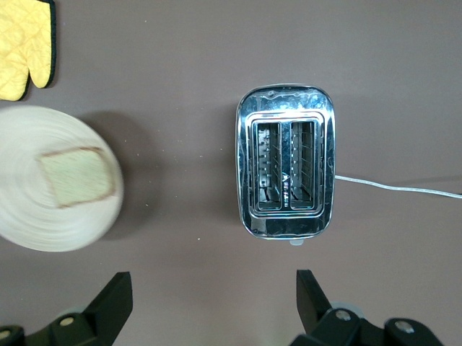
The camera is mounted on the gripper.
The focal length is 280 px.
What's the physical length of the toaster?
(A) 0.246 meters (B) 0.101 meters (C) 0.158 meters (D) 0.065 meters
A
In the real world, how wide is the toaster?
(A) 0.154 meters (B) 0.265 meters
A
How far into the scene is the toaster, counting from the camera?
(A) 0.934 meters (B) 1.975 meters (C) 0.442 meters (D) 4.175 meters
C
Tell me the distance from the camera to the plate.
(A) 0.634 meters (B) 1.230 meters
A
